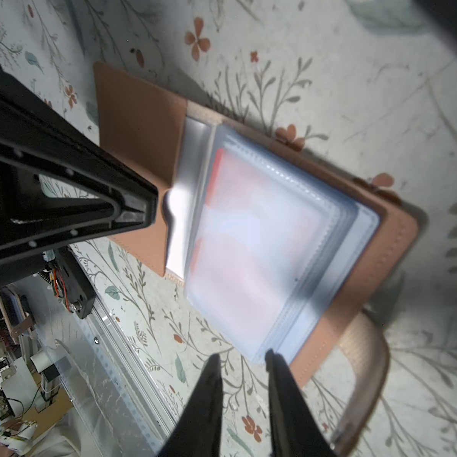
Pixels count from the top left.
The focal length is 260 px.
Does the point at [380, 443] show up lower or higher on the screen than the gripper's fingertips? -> Lower.
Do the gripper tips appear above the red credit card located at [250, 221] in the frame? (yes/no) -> No.
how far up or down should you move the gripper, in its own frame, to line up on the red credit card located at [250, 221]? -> 1.6 inches up.
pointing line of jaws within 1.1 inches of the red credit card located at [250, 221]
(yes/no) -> No.
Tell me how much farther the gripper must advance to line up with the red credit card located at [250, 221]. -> 1.3 inches.
